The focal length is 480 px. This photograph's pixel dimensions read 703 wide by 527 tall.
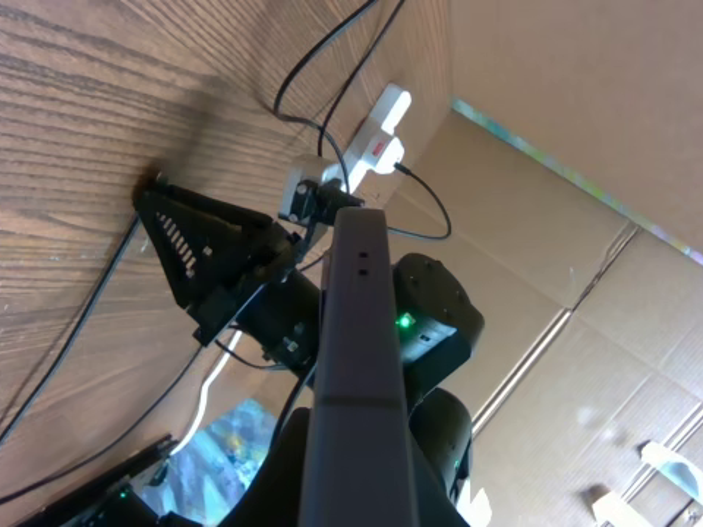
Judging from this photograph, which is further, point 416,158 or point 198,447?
point 198,447

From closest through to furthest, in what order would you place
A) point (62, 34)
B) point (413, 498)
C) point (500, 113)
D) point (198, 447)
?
point (413, 498) → point (62, 34) → point (500, 113) → point (198, 447)

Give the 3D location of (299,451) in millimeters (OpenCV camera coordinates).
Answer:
(-8, 29, 72)

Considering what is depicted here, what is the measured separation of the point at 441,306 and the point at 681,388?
2.992ft

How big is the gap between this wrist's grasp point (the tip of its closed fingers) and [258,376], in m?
0.987

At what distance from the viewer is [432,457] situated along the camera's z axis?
303 millimetres

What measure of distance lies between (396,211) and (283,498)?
1021mm

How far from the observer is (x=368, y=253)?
0.110 metres

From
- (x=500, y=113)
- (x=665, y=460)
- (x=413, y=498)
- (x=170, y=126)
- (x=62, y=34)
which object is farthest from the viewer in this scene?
(x=665, y=460)

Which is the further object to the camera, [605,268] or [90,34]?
[605,268]

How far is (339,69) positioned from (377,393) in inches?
17.21

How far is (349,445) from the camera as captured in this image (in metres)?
0.067

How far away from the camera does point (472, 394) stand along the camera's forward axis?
3.376ft

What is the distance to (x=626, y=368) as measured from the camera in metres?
0.965

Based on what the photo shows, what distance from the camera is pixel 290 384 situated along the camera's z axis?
1.123m

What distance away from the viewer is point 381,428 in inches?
2.74

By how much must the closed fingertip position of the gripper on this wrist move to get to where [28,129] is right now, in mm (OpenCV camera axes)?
(-150, -98, 125)

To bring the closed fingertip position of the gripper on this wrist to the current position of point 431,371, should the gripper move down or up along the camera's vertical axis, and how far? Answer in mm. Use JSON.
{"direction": "down", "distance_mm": 31}

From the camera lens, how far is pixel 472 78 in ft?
2.681

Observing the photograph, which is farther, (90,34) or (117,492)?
(117,492)

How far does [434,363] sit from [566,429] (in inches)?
33.39

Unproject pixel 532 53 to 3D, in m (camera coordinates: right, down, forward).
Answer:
(0.230, -0.268, 0.614)

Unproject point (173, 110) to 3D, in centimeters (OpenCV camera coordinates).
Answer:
(-11.4, -9.8, 29.9)

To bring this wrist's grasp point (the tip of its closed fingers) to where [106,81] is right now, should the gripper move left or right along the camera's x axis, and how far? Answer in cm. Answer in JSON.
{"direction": "left", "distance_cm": 12.3}

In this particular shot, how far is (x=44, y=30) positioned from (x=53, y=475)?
17.80 inches

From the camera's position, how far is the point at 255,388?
1087 mm
